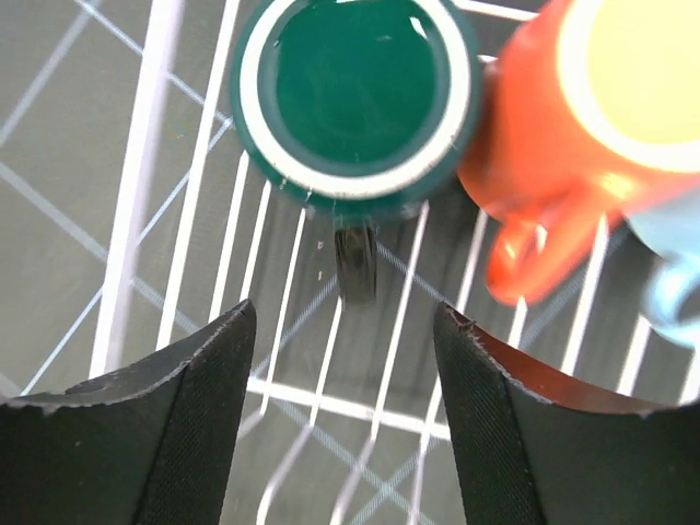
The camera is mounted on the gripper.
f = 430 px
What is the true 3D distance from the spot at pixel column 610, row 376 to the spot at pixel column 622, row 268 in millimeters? 61
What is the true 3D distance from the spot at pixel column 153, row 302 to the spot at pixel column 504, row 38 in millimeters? 245
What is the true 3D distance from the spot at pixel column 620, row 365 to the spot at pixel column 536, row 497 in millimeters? 204
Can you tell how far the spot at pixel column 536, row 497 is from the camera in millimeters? 71
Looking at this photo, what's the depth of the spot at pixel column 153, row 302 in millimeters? 253
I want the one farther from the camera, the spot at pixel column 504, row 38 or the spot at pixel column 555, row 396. spot at pixel column 504, row 38
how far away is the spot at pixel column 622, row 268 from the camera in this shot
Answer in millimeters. 231
